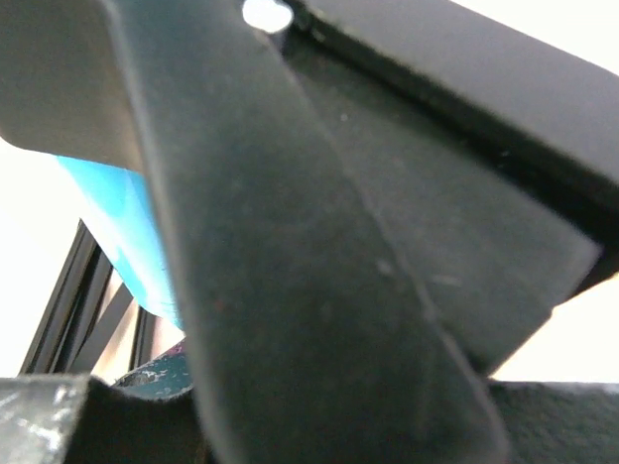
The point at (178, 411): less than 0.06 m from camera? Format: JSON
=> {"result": true}
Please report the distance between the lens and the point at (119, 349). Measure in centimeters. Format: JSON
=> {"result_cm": 29.0}
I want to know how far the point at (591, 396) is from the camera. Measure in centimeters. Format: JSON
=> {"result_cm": 3.4}
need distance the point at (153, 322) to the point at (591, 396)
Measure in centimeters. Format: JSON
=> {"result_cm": 29.1}
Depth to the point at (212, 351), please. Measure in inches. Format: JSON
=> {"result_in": 1.5}
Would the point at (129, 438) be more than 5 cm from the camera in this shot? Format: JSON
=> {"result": false}
